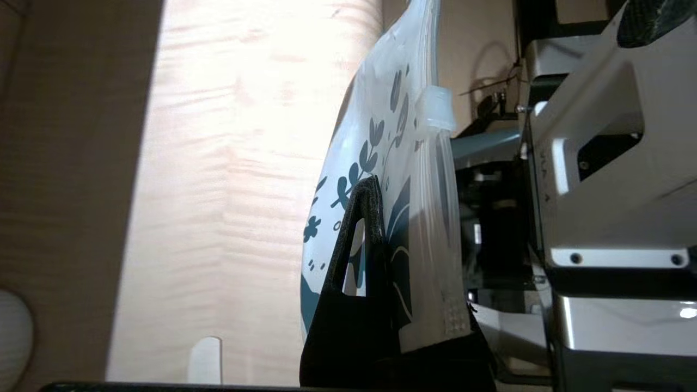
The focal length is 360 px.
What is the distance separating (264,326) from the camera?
10.08 inches

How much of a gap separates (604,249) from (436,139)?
0.400m

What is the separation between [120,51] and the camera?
0.335 meters

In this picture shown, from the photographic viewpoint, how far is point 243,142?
29.6 cm

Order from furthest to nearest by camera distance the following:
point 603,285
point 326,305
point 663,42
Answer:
1. point 603,285
2. point 663,42
3. point 326,305

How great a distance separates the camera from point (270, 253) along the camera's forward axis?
270 millimetres

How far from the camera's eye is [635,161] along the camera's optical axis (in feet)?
0.779

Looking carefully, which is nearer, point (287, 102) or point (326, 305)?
point (326, 305)

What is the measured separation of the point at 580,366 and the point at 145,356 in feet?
1.300

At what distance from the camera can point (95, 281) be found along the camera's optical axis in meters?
0.278

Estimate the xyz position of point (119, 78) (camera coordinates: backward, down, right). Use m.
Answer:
(-0.327, -0.115, -0.215)

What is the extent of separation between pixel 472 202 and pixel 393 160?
2.603 ft

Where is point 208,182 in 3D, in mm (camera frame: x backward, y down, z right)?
(-290, -15, -116)

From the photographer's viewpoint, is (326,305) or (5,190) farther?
(5,190)

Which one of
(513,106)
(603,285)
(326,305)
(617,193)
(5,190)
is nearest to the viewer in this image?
(326,305)

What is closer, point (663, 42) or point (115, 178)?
point (663, 42)

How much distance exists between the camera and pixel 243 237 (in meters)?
0.275

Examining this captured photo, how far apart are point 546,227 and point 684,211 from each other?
0.155 m

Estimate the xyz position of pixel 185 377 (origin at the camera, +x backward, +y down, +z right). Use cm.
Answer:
(-24.9, 12.6, -11.6)

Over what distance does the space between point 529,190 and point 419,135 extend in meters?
0.421

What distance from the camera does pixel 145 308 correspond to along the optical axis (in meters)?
0.268

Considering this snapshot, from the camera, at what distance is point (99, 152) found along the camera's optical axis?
12.14 inches

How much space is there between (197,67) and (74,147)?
130mm
